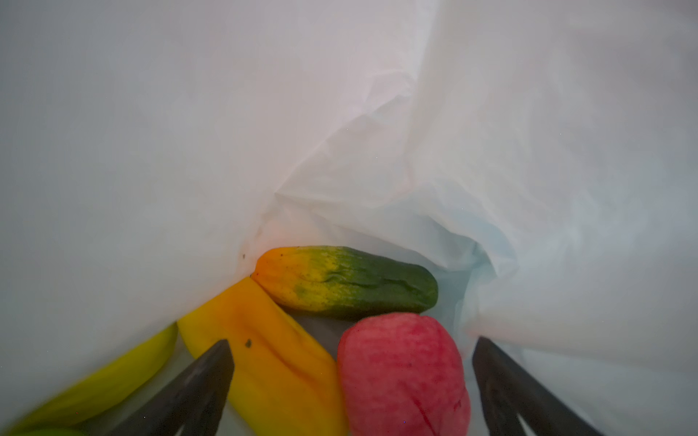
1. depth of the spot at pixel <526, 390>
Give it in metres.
0.068 m
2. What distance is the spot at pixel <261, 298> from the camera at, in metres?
0.142 m
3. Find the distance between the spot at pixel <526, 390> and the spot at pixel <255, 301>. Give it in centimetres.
12.7 cm
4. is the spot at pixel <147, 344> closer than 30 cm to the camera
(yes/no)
yes
